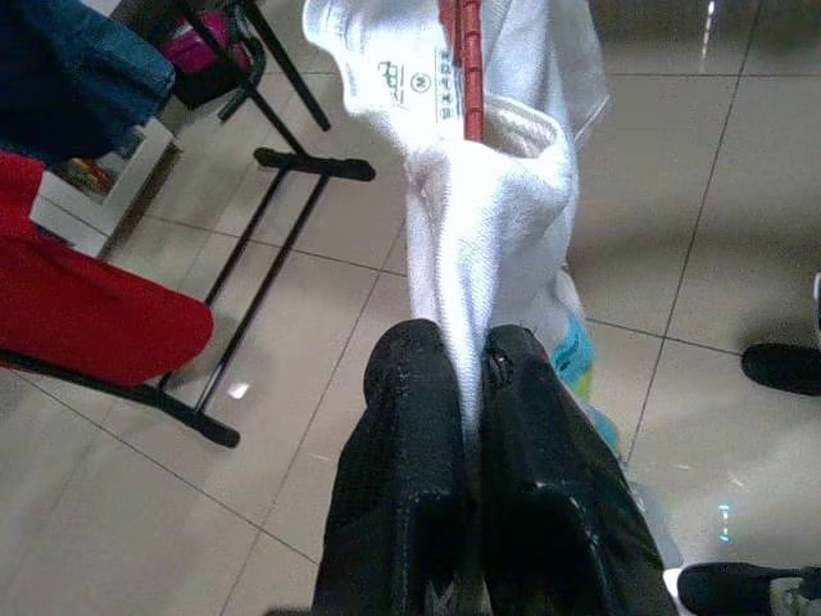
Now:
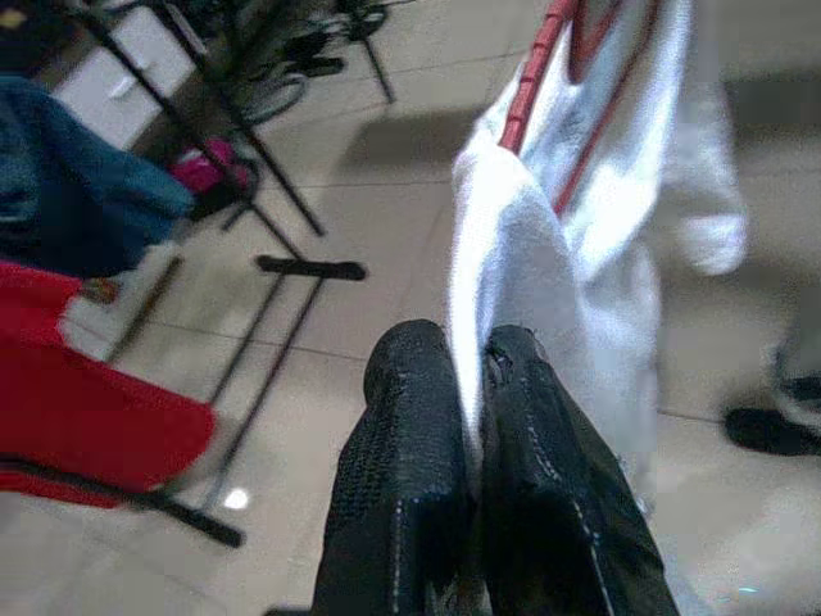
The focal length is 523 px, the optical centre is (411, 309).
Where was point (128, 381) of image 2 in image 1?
[118, 279]
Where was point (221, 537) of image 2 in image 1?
[218, 437]
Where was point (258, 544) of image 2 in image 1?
[257, 445]
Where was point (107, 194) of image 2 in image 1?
[79, 63]
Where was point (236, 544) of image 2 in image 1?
[235, 444]
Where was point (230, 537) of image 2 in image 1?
[228, 437]
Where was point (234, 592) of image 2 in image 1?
[229, 489]
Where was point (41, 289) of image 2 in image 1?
[5, 169]
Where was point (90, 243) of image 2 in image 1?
[65, 121]
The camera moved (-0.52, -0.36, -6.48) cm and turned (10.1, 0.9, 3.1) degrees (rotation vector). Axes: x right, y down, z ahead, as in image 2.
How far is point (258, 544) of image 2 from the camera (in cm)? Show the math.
Match in image 1: (257, 445)
Lens distortion: small
With the camera's turn undone = (257, 445) rotated by (-10.1, -0.9, -3.1) degrees = (248, 559)
Disparity in y = 559 - 544 = 15 px
Pixels from centre = 559 - 309 = 250 px
Depth = (focal length * move down - pixels from centre * move ahead) / disparity = (523 * (-0.36) - 250 * (-6.48)) / 15 = (-188.28 - (-1620)) / 15 = 1431.72 / 15 = 95.4 cm
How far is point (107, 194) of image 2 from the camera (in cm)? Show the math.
Match in image 1: (79, 63)
Lens distortion: small
With the camera's turn undone = (79, 63) rotated by (-10.1, -0.9, -3.1) degrees = (78, 183)
Disparity in x = 78 - 107 = -29 px
Pixels from centre = 78 - 411 = -333 px
Depth = (focal length * move right - pixels from centre * move ahead) / disparity = (523 * (-0.52) - (-333) * (-6.48)) / (-29) = (-271.96 - 2157.84) / (-29) = -2429.8 / (-29) = 83.8 cm
